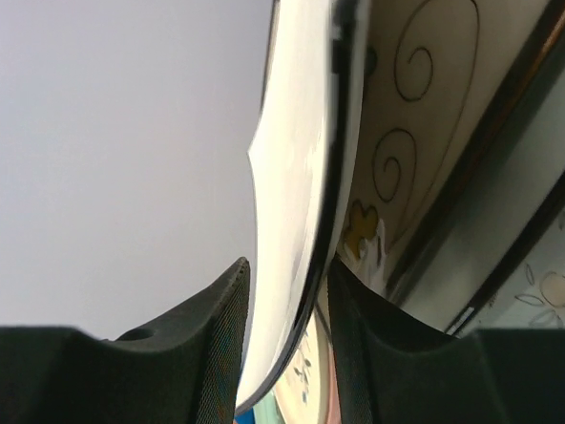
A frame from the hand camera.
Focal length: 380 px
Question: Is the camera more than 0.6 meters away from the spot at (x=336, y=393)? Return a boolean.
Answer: false

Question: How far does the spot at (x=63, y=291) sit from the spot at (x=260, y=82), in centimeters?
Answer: 36.2 centimeters

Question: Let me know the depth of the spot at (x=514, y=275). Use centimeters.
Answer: 12.2 centimeters

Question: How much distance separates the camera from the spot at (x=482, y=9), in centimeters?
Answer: 10.2 centimeters

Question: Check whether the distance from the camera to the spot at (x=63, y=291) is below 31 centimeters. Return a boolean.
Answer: false

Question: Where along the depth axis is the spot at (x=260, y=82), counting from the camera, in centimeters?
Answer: 36.8 centimeters

